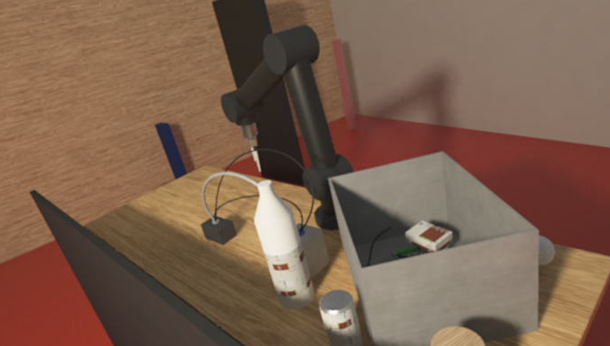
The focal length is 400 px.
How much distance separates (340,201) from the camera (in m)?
1.059

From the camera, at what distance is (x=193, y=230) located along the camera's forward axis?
4.670 feet

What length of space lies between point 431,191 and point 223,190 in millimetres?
935

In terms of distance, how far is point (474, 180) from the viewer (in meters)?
0.864

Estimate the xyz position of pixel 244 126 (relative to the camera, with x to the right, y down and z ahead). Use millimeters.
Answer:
(-221, -169, 1471)

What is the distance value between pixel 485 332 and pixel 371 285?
9.77 inches

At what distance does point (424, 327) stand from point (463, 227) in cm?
35.5

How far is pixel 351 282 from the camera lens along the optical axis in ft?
3.220

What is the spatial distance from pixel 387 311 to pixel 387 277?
0.073 metres

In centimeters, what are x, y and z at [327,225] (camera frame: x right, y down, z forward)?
(6.8, 15.9, 121.7)

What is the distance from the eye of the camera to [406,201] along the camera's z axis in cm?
107.3

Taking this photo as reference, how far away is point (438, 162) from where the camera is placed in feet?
3.407

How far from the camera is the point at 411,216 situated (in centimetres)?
109.2

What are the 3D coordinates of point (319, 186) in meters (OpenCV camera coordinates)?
(0.042, 0.041, 1.175)

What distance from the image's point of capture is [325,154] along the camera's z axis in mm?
1160

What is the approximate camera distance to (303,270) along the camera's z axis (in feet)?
3.011

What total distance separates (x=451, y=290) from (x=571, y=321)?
25.5 cm

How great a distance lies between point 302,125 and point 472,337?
0.711 m
